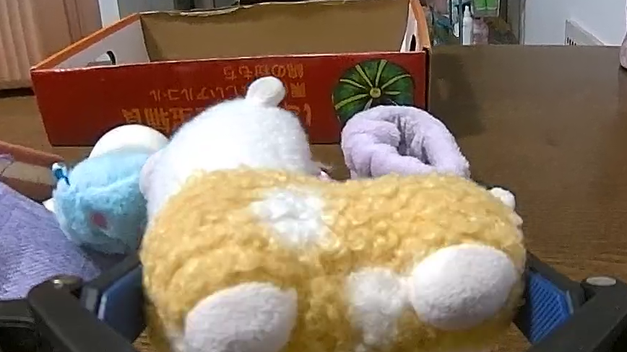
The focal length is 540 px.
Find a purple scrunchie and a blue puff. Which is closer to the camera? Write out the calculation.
Purple scrunchie: pixel (382, 141), depth ≈ 29.2 cm
Blue puff: pixel (101, 209), depth ≈ 22.0 cm
Compare the depths: 22.0 < 29.2
Answer: blue puff
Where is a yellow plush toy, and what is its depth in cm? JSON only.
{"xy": [282, 278], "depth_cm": 10.4}
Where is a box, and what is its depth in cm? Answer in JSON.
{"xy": [342, 56], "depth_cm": 37.9}
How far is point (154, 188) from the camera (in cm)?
15.5
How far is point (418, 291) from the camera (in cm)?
10.6
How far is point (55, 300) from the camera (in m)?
0.080
